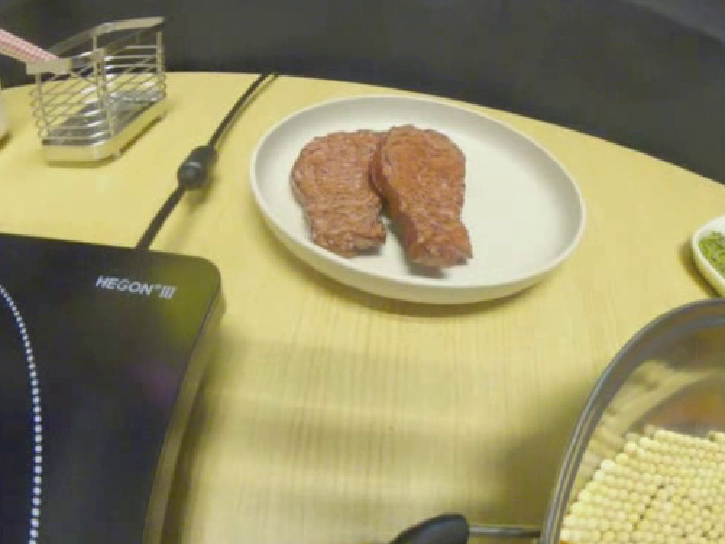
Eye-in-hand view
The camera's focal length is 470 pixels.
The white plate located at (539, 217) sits 304 mm from the camera.
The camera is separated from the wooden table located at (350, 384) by 211 mm.
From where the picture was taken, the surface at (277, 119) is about 383 mm away.
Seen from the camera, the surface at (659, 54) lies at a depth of 381 mm.
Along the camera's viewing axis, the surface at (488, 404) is 210 mm out.
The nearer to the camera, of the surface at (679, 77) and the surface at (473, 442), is the surface at (473, 442).
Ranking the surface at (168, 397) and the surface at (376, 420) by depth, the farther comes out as the surface at (376, 420).
